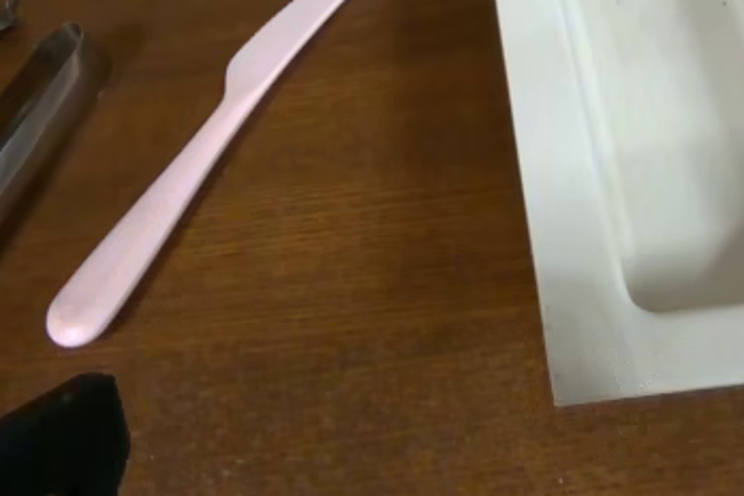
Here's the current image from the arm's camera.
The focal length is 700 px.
* **the pink knife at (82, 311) side relative to gripper (left/right):** Left
